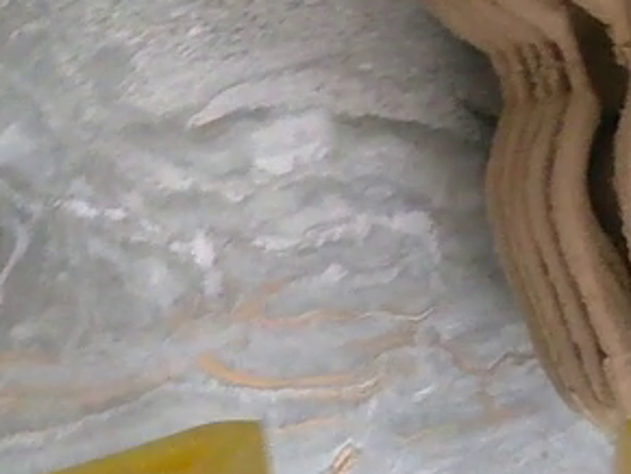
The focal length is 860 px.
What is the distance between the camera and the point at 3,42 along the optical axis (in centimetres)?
21.1

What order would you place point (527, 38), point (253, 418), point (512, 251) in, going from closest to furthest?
point (527, 38) < point (512, 251) < point (253, 418)

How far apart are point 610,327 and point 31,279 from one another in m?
0.135

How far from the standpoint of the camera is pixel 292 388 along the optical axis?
0.780ft

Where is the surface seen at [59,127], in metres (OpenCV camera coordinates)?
(-0.062, -0.027, 0.216)

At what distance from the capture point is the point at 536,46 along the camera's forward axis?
18.6 centimetres

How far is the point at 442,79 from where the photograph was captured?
0.248 meters

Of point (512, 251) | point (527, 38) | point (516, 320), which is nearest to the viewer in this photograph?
point (527, 38)

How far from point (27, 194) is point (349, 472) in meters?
0.113

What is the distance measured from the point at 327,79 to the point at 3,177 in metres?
0.086

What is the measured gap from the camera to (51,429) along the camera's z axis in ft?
0.719

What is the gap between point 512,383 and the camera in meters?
0.260

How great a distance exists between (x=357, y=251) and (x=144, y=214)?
59mm

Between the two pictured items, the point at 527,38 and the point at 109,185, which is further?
the point at 109,185

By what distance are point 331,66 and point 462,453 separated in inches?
4.69

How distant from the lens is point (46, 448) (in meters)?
0.219

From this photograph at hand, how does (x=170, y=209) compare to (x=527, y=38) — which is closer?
(x=527, y=38)

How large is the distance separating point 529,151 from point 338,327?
0.078 metres

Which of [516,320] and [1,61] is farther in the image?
[516,320]

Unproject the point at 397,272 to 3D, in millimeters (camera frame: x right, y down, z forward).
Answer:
(24, 10, 246)

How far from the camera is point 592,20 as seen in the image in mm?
173

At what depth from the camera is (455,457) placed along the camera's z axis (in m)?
0.254

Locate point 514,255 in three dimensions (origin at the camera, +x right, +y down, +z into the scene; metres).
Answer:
(0.049, 0.005, 0.207)
